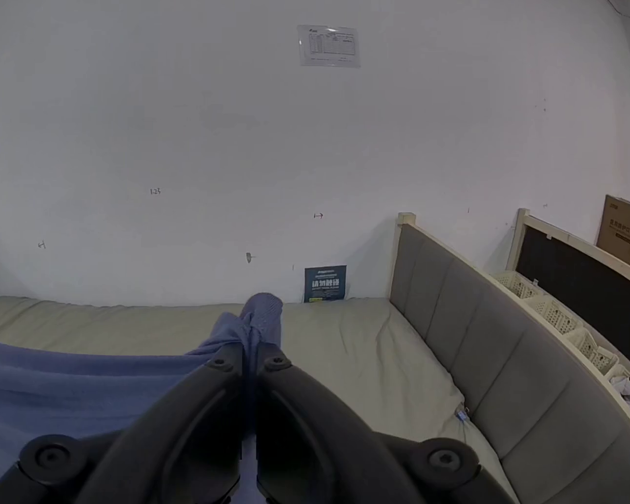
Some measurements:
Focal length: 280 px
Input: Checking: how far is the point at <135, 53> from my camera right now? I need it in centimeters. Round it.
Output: 67cm from the camera.
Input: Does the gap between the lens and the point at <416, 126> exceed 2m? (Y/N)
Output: N
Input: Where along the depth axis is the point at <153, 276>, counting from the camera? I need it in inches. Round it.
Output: Depth: 40in.
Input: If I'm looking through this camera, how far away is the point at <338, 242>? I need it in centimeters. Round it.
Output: Somewhere near 112cm.
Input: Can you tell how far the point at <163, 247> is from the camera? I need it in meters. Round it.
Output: Close to 0.98m.
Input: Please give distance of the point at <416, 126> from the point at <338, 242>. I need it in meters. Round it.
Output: It's about 0.57m.
